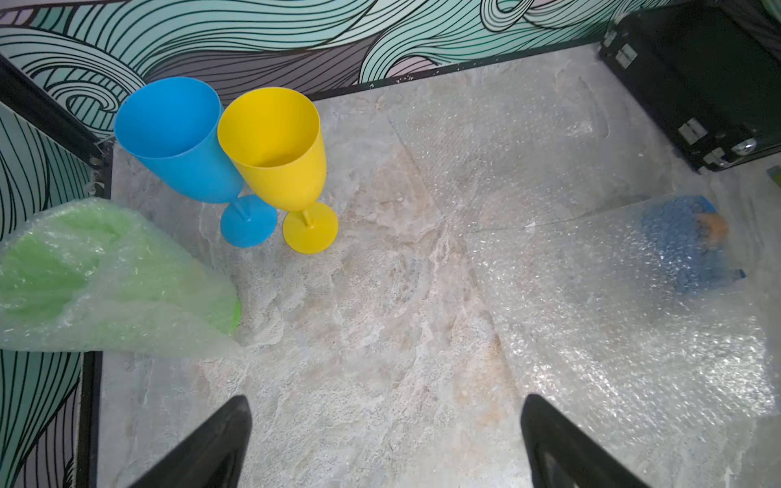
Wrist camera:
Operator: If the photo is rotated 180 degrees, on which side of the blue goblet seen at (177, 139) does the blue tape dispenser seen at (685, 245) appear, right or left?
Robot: left
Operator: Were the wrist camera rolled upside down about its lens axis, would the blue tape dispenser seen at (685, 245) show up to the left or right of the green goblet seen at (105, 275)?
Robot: left
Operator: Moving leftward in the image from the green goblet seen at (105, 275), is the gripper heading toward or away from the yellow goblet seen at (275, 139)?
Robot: away from
